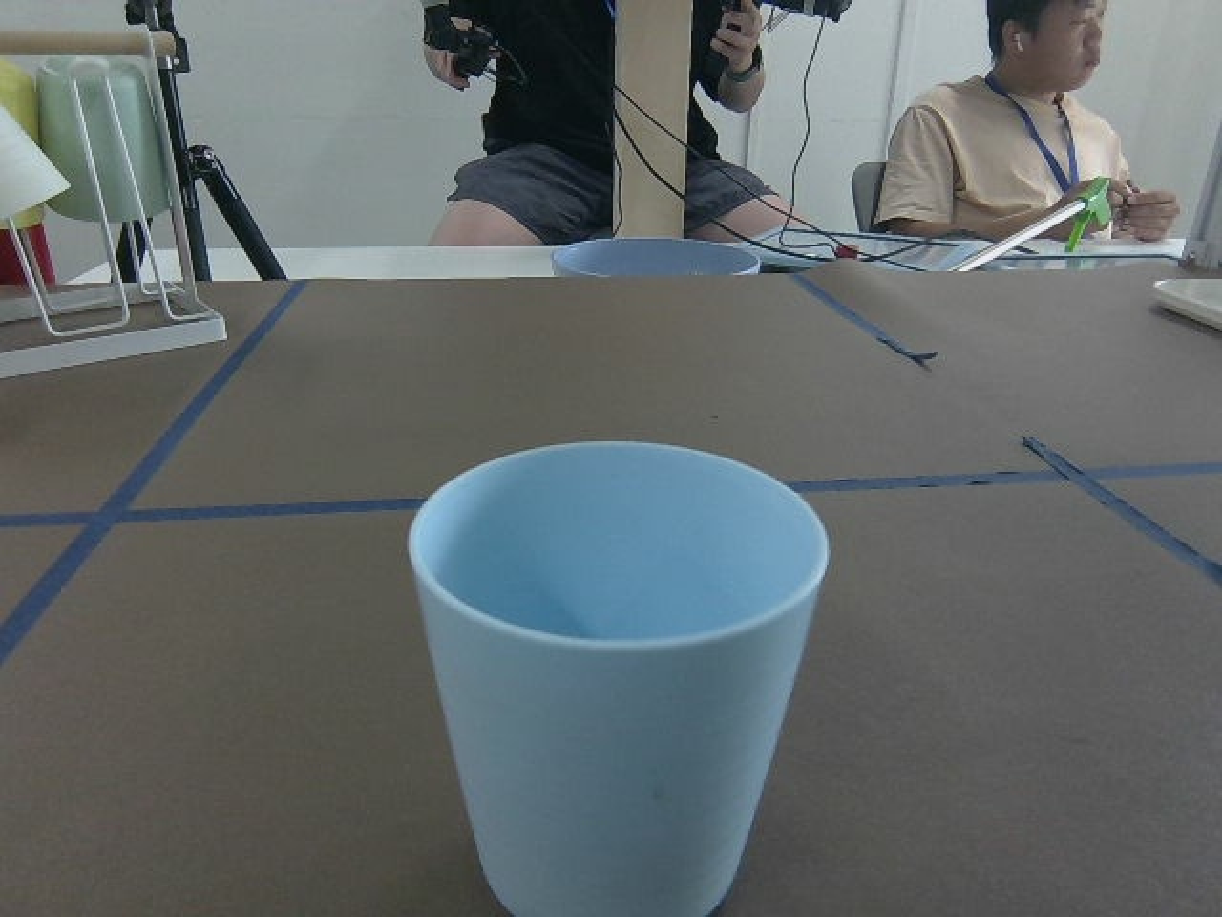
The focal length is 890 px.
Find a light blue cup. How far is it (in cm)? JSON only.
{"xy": [617, 591], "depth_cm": 20.7}
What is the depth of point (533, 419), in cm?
44.3
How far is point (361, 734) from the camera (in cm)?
23.5
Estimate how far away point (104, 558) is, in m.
0.315
